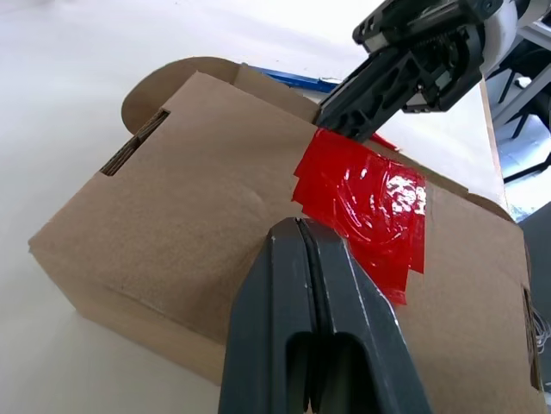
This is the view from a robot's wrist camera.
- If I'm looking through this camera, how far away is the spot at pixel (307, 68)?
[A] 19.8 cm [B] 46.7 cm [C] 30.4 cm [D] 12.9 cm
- C
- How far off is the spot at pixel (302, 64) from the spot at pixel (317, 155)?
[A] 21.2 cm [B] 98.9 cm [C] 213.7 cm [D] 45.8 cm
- A
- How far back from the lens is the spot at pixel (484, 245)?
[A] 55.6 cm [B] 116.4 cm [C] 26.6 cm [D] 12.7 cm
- D
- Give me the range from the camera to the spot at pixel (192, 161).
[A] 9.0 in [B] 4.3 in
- B
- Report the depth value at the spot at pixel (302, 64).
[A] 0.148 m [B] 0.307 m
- B
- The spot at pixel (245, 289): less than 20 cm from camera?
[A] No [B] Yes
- B
